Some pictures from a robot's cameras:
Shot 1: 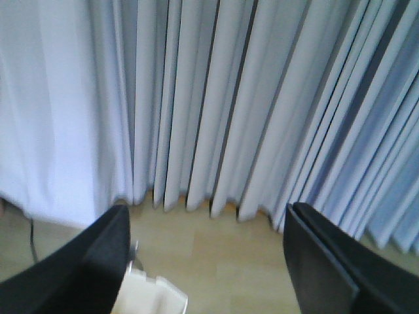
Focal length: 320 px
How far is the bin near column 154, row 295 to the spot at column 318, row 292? Roughly 71.7 cm in a straight line.
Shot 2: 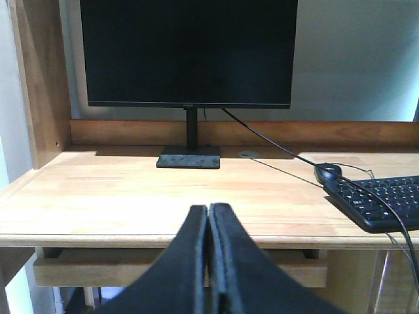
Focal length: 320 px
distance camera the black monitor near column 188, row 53 85.3 cm or so.
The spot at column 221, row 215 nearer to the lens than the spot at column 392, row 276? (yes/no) yes
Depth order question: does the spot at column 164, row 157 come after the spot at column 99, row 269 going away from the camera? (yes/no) yes
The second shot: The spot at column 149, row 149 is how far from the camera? It's about 101.5 cm away.
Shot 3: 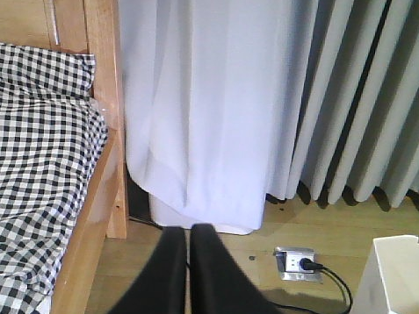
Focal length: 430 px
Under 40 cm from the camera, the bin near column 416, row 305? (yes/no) no
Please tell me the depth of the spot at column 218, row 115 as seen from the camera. The depth is 114.7 cm.
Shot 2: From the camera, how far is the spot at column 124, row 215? I'd estimate 62.4 cm.
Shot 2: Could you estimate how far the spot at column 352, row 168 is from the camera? About 87.2 cm from the camera.
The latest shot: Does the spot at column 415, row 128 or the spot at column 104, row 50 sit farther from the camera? The spot at column 415, row 128.
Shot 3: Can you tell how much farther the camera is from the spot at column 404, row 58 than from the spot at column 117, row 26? Roughly 24.0 cm.
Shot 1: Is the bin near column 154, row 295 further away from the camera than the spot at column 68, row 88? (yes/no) no
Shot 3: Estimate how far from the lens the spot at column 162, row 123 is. Around 115.8 cm.
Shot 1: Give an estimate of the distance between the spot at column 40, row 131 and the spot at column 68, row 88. Around 18.6 cm, point to point.
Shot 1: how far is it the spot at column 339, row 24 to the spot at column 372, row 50 Roughly 12.7 cm.
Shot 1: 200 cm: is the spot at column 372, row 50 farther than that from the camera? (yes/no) no
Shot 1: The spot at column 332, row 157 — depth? About 124.6 cm from the camera.
